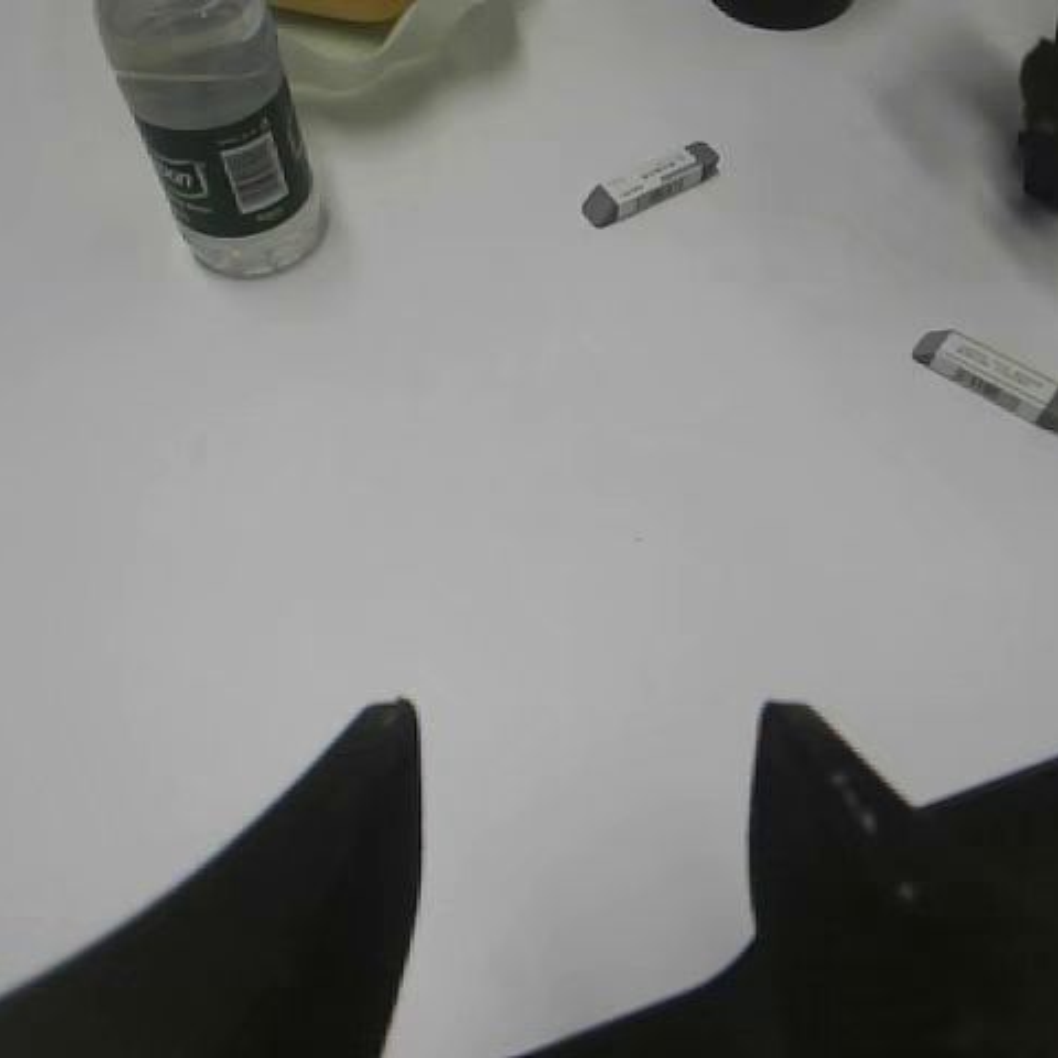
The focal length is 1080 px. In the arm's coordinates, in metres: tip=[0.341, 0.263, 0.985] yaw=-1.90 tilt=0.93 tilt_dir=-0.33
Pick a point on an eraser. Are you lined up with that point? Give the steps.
Eraser: at (973, 364)
Spot straight below the gripper: (571, 1022)
Offset right in the picture ≈ 0.153 m
Offset up in the picture ≈ 0.228 m
Picture right, in the arm's axes = (cos(yaw), sin(yaw)) = (cos(-1.90), sin(-1.90)) = (-0.323, -0.946)
Picture up, in the arm's axes = (-sin(yaw), cos(yaw)) = (0.946, -0.323)
Move = offset right × picture right + offset up × picture up = 0.153 × (-0.323, -0.946) + 0.228 × (0.946, -0.323) = (0.166, -0.218) m
Target = tip + move = (0.341, 0.263) + (0.166, -0.218) = (0.507, 0.045) m
Length of the move = √(0.166² + (-0.218)²) = 0.274 m
Lined up (within 0.02 m)? 0.274 ≥ 0.02, so no
